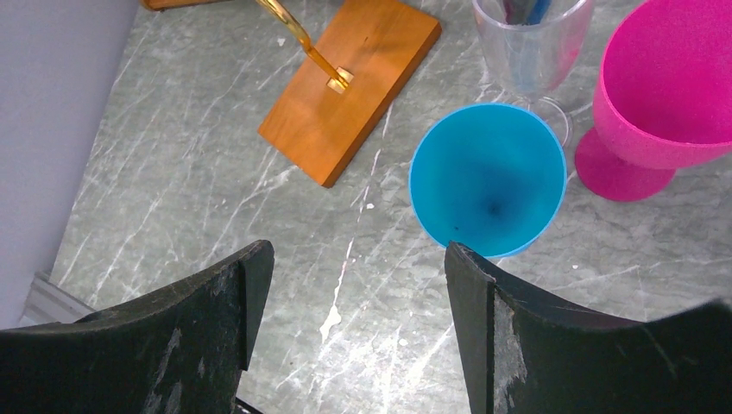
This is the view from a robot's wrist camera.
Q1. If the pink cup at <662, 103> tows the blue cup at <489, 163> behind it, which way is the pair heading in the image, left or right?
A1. Right

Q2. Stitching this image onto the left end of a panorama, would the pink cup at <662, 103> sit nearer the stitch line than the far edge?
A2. Yes

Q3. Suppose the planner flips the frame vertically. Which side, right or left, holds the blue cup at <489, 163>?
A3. Right

